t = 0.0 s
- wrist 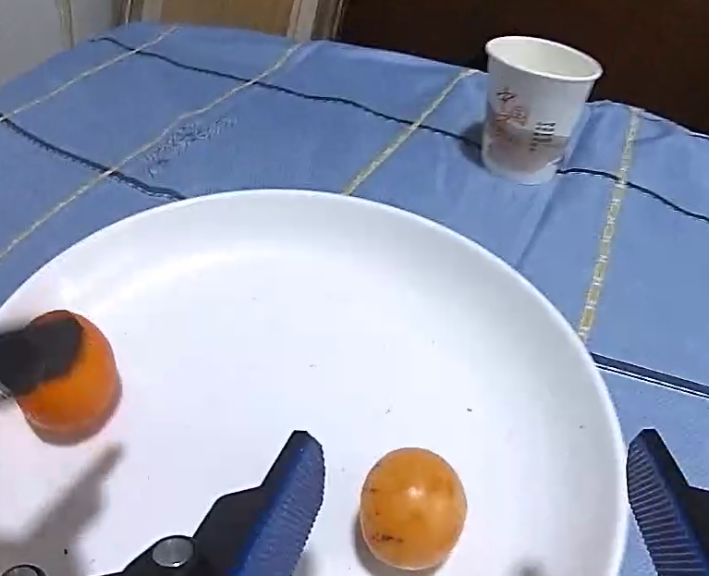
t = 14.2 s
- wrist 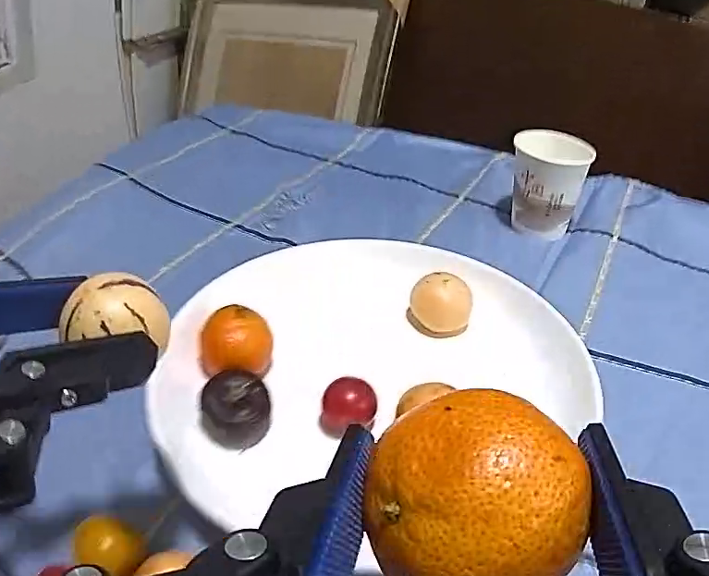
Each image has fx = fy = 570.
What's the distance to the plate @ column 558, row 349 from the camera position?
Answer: 13.1 in.
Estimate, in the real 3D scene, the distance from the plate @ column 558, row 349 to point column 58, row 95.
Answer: 56.2 in.
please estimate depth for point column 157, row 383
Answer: 11.7 in.
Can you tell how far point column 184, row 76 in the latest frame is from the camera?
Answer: 60.6 in.
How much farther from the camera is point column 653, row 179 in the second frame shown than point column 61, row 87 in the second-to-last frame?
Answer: 27.5 in.
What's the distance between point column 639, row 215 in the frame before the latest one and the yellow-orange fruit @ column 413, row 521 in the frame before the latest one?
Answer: 10.7 in.
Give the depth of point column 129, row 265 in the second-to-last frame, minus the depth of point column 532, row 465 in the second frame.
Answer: 6.4 in.
